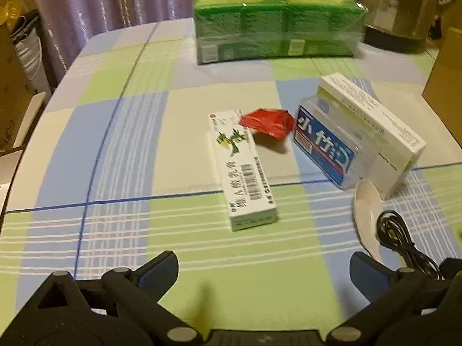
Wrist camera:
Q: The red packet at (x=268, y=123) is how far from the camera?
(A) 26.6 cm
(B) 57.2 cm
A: (A) 26.6 cm
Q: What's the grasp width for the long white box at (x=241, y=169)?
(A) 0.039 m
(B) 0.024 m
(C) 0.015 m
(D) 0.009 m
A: (A) 0.039 m
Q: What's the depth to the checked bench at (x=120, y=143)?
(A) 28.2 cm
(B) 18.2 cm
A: (A) 28.2 cm
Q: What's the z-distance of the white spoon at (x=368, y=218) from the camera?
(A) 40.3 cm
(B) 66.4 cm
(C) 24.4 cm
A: (C) 24.4 cm
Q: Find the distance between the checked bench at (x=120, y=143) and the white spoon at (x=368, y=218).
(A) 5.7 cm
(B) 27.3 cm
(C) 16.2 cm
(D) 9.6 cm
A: (B) 27.3 cm
